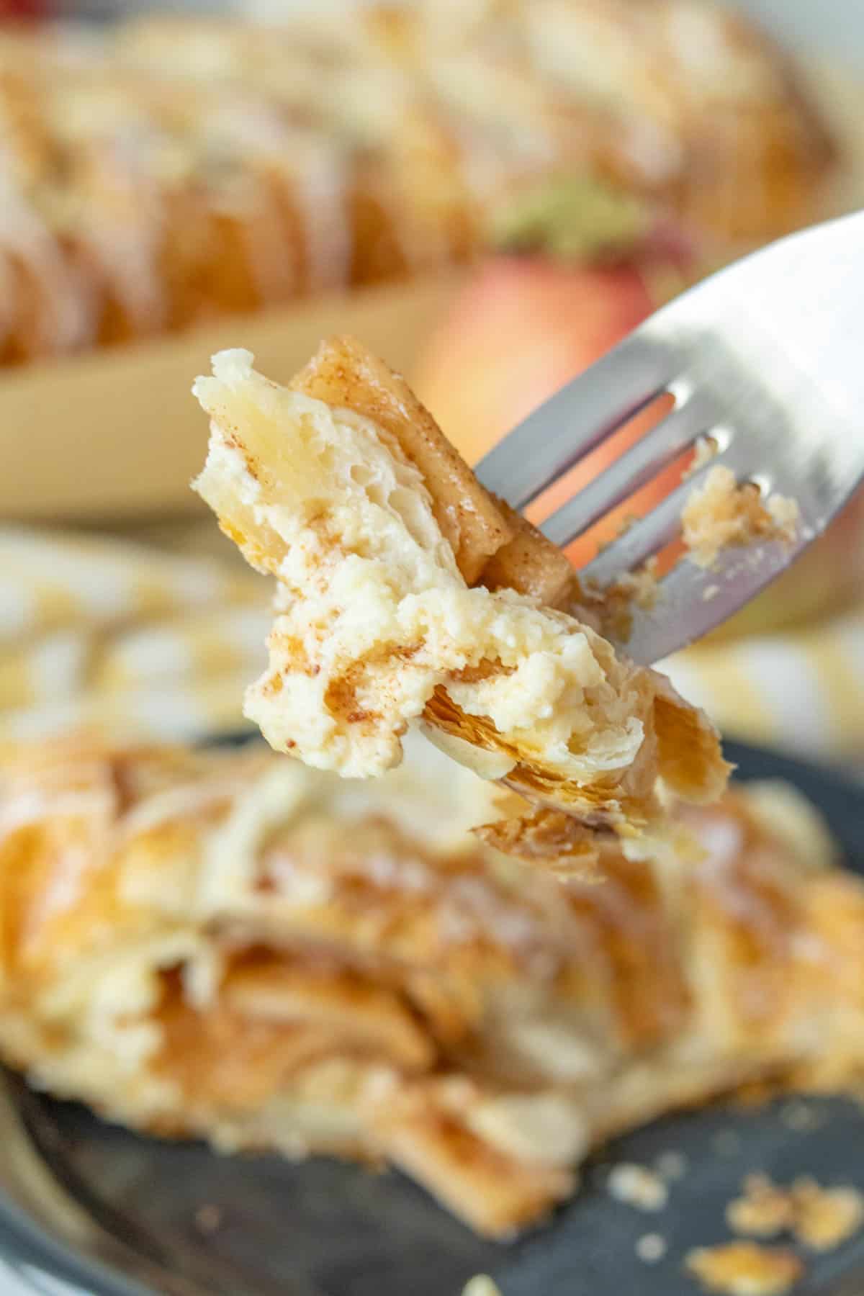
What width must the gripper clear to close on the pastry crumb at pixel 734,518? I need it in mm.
7 millimeters

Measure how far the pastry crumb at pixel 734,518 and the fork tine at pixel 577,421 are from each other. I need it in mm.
18 millimeters

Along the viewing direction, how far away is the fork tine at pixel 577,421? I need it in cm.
23.0 centimeters

